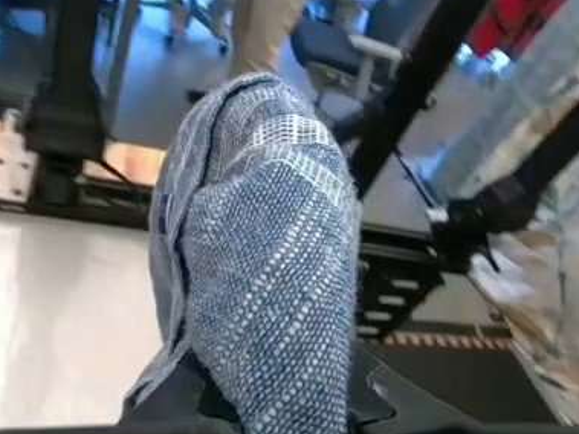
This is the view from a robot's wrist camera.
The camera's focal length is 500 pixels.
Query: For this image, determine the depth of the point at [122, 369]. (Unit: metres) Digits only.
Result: 0.465
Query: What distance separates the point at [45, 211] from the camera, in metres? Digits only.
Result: 0.553
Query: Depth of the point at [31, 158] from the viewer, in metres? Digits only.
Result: 0.591
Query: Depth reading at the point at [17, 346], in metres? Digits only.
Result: 0.432
